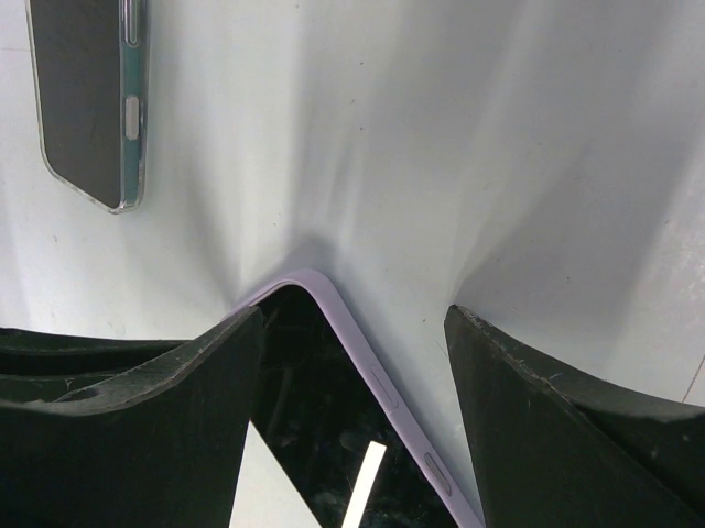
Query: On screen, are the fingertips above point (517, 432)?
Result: Yes.
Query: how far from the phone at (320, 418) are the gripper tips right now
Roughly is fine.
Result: Approx. 6 cm.
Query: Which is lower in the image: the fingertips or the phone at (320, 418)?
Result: The phone at (320, 418).
